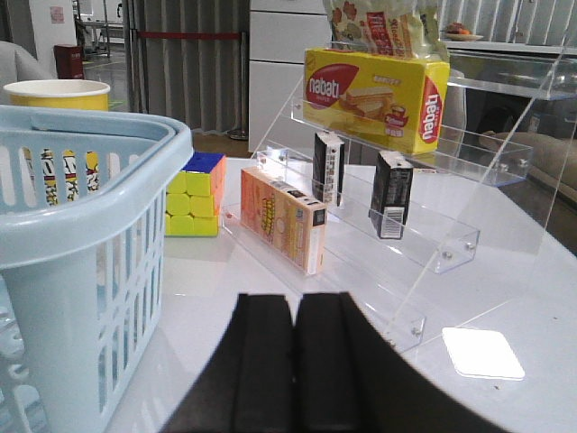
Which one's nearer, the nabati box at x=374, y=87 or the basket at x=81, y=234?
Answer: basket
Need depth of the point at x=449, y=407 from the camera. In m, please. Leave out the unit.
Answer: 0.072
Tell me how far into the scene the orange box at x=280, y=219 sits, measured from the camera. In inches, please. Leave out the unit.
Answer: 20.3
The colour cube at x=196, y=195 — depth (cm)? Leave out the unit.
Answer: 55.2
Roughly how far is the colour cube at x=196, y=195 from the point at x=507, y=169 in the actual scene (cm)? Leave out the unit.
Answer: 34.4
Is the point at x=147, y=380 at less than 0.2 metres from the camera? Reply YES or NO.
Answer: NO
